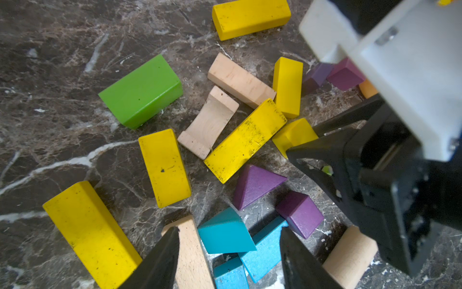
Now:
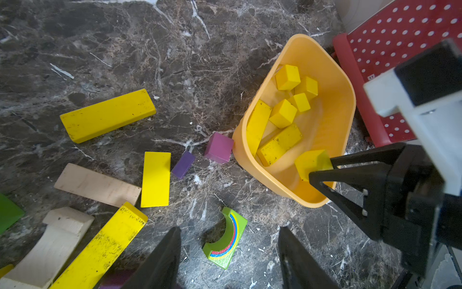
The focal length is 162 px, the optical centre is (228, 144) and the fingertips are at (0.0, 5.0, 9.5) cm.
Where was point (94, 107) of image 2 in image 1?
[240, 3]
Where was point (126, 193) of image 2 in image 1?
[265, 92]
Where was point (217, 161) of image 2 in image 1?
[338, 88]
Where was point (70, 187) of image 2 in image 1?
[221, 74]
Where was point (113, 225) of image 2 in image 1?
[260, 115]
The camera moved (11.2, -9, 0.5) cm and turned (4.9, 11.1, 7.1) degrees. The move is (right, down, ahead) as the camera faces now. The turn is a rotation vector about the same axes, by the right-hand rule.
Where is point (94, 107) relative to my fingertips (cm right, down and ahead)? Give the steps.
Same point in image 1: (240, 3)
Lens distortion: small
Without the rotation = (240, 3) rotated by (-4.9, -11.1, -7.1) degrees = (193, 25)
Shift in x = 193 - 94 = 99 px
Pixels from centre = 193 - 228 = -35 px
Depth = (focal length * move right - pixels from centre * move ahead) / shift = (162 * 11.2 - (-35) * 0.5) / 99 = (1814.4 - (-17.5)) / 99 = 1831.9 / 99 = 18.5 cm
Right of the camera ≈ -15.4 cm
Down from the camera ≈ -3.9 cm
Offset = (right, down, depth) - fingertips = (-15.4, -3.9, 18.5) - (0.0, 5.0, 9.5) = (-15.4, -8.9, 9.0) cm
If I closed now, would that point be between the fingertips? no
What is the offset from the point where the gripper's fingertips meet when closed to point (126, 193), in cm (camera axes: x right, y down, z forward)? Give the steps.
Same point in image 1: (265, 92)
Lens distortion: small
Without the rotation = (265, 92) rotated by (-4.9, -11.1, -7.1) degrees = (227, 106)
Shift in x = 227 - 126 = 101 px
Pixels from centre = 227 - 228 = -1 px
Depth = (focal length * move right - pixels from centre * move ahead) / shift = (162 * 11.2 - (-1) * 0.5) / 101 = (1814.4 - (-0.5)) / 101 = 1814.9 / 101 = 18.0 cm
Right of the camera ≈ -11.4 cm
Down from the camera ≈ 5.1 cm
Offset = (right, down, depth) - fingertips = (-11.4, 5.1, 18.0) - (0.0, 5.0, 9.5) = (-11.4, 0.1, 8.5) cm
If I closed now, would that point be between the fingertips? no
